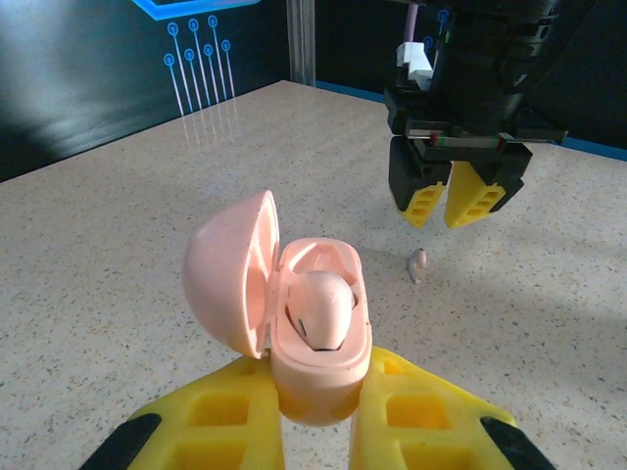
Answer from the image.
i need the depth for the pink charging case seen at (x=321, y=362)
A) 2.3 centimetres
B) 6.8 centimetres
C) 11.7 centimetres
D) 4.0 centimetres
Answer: B)
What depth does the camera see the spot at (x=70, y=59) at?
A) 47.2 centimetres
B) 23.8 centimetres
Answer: A)
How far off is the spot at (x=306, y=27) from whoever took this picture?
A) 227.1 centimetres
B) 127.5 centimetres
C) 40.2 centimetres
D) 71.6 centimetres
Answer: D)
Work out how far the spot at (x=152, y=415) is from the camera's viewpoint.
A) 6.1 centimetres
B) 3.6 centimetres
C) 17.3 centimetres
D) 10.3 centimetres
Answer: A)
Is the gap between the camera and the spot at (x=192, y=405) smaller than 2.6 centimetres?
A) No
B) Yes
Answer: A)
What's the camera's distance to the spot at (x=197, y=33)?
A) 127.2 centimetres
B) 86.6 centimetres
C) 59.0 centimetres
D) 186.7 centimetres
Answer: C)
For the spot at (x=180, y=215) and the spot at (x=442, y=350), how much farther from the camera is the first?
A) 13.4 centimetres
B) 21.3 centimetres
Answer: A)
